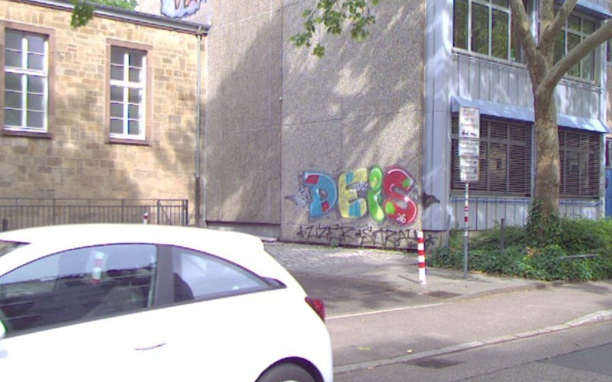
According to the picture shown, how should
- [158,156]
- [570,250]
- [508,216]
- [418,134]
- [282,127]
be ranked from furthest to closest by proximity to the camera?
[158,156], [282,127], [508,216], [418,134], [570,250]

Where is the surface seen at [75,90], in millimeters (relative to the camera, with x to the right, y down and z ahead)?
(-7521, -3153, 24139)

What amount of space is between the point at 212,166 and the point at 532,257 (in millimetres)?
14663

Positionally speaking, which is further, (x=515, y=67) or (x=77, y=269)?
(x=515, y=67)

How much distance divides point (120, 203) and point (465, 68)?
12294 mm

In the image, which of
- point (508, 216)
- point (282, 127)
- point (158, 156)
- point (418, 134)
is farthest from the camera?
point (158, 156)

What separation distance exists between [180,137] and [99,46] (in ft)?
14.0

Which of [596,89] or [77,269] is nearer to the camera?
[77,269]

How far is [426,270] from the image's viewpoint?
49.7ft

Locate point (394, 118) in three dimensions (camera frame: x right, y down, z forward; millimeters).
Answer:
(2455, -1936, 20774)

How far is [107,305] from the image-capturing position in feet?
14.6

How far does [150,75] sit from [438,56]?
10.8m

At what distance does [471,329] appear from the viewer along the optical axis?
994 centimetres

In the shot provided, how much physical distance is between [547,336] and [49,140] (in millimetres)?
18313

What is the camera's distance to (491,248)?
1687cm

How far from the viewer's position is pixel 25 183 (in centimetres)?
2303

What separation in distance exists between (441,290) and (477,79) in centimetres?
952

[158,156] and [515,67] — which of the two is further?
[158,156]

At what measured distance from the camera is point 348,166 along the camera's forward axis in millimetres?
22099

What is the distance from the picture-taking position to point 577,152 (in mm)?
24680

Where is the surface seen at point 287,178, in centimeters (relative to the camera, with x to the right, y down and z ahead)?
(-61, -38, 2420)

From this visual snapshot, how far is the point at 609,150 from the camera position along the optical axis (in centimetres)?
2990

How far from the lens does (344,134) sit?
2222 centimetres
